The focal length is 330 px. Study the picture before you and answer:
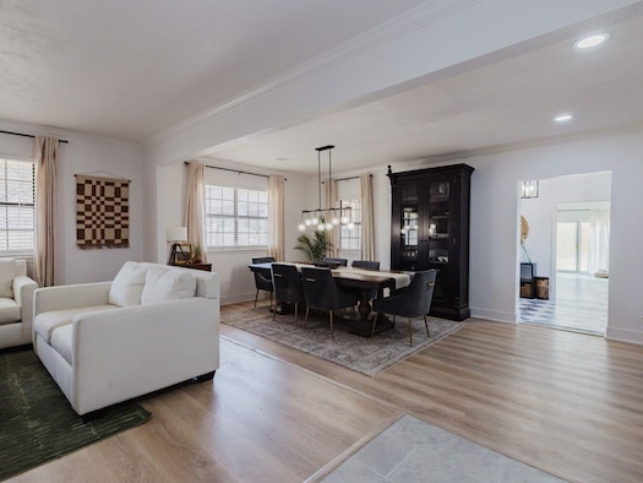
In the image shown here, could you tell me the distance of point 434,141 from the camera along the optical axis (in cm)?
486

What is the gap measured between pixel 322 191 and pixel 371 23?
17.5 feet

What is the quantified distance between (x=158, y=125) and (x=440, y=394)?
439 cm

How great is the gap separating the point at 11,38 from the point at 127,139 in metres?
2.62

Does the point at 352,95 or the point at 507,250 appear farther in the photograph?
the point at 507,250

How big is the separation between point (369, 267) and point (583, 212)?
8456 mm

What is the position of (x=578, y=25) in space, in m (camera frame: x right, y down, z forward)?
(1.21, -1.02, 1.63)

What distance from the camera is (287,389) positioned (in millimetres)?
2773

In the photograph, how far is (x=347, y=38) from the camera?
2371mm

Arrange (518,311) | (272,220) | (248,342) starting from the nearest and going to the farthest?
(248,342), (518,311), (272,220)

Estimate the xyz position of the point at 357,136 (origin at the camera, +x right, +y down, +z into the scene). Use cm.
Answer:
(47, -143, 457)

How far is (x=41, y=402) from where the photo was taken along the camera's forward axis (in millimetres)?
2392

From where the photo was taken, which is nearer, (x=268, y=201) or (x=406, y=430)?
(x=406, y=430)

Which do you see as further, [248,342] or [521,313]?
[521,313]

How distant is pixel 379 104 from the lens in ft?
11.2

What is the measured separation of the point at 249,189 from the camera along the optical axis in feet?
21.2

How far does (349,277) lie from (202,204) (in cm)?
299

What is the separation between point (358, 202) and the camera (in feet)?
23.2

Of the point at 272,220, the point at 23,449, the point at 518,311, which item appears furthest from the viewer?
the point at 272,220

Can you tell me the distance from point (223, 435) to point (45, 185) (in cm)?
408

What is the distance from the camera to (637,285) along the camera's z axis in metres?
4.24

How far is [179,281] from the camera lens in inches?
109

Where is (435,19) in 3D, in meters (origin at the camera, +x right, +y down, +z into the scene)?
(0.68, -1.34, 2.03)
